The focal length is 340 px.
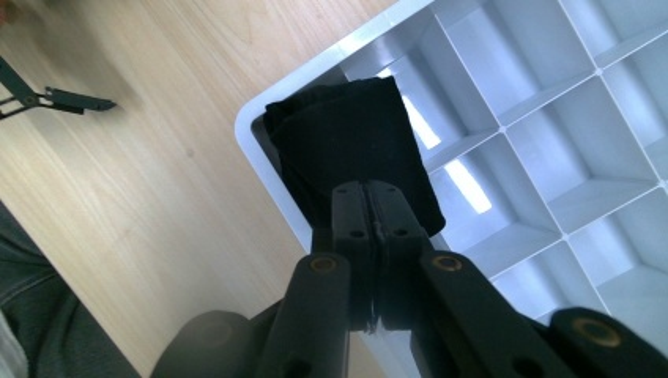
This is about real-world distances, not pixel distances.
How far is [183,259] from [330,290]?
0.795 ft

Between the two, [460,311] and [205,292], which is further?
[205,292]

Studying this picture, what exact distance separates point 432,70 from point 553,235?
0.133 metres

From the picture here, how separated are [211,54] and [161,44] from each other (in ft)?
0.127

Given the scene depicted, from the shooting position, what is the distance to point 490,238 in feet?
0.817

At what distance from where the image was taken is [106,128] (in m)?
0.262

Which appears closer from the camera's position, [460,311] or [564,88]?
[460,311]

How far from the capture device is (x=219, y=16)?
0.247 m

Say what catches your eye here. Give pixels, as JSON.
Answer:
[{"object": "black cloth", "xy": [347, 142]}]

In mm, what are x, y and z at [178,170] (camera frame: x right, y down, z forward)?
(-119, -14, 263)

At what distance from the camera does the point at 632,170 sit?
206 mm

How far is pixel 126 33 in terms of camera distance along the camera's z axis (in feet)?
0.828

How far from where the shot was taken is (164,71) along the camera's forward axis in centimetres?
25.4

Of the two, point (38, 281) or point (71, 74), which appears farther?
point (38, 281)

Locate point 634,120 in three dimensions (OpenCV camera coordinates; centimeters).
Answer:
(21.0, -4.8, 23.7)

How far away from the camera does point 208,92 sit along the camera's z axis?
25.5 cm

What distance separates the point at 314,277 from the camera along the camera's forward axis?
67mm

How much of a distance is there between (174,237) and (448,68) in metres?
0.234
